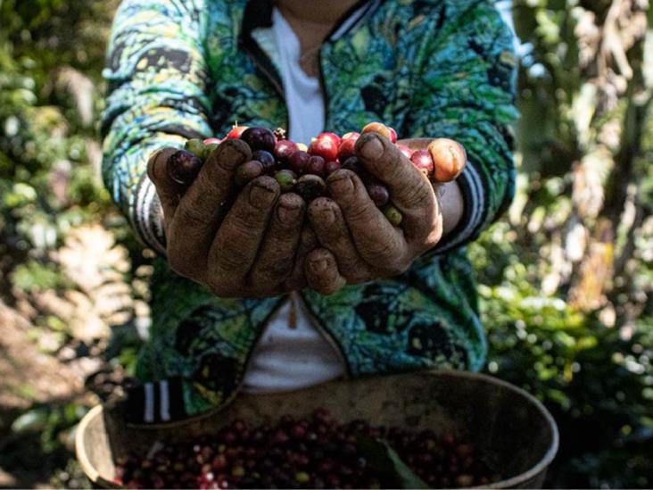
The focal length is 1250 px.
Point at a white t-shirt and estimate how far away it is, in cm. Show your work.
Position in the image: (283, 337)
Edge pixels: (283, 16), (291, 388)
Apparent size = sqrt((291 - 283)^2 + (388 - 16)^2) = 372 px
Real size ≈ 30.0 cm
Depth = focal length * real size / apparent size = 1250 * 30.0 / 372 = 100.8 cm
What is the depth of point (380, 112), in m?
0.990
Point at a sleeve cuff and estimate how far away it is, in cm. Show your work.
Position in the image: (468, 211)
Edge pixels: (450, 251), (477, 170)
Apparent size = sqrt((477 - 450)^2 + (251 - 170)^2) = 85 px
Real size ≈ 6.2 cm
Depth = focal length * real size / apparent size = 1250 * 6.2 / 85 = 91.2 cm
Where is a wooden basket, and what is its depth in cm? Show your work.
Position in the image: (376, 403)
Edge pixels: (79, 428), (550, 418)
Apparent size = sqrt((550 - 79)^2 + (428 - 418)^2) = 471 px
Real size ≈ 38.1 cm
Depth = focal length * real size / apparent size = 1250 * 38.1 / 471 = 101.1 cm
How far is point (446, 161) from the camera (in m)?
0.806
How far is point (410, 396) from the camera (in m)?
1.021
